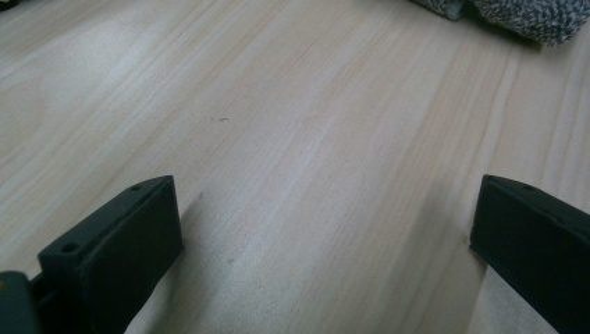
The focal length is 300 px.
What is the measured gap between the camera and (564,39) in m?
0.127

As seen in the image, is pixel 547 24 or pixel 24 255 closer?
pixel 24 255

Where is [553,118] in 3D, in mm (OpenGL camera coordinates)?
(107, 20, -125)

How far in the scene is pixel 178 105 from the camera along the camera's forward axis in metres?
0.124

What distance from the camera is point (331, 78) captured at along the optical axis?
132mm

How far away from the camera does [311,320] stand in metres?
0.089

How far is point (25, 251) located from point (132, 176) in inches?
1.53

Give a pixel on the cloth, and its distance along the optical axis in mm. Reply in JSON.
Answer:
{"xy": [516, 16], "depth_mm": 131}

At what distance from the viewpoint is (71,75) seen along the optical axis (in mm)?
130

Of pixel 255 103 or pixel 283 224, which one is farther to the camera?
pixel 255 103

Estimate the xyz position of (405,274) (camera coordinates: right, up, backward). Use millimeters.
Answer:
(35, -34, -96)

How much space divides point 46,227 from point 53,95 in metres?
0.059

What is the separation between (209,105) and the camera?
12.4 centimetres

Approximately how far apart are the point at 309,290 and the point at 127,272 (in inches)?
2.06

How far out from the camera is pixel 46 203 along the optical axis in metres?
0.104

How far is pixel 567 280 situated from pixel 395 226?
0.046 metres

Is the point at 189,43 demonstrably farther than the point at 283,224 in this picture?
Yes

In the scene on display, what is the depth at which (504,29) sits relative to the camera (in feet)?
0.487
